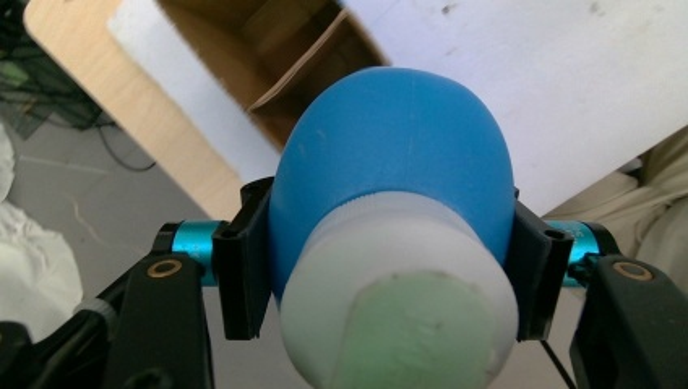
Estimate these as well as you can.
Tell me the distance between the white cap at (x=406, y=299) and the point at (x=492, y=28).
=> 392mm.
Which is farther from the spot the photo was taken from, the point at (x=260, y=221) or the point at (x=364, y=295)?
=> The point at (x=260, y=221).
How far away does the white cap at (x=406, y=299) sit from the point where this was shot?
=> 52mm.
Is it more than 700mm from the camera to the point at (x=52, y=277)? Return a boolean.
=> True
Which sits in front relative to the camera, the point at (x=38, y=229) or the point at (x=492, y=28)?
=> The point at (x=492, y=28).
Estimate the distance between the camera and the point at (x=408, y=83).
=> 84mm.
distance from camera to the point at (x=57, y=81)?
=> 1226mm.
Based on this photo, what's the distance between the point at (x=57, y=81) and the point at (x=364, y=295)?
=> 1599mm.
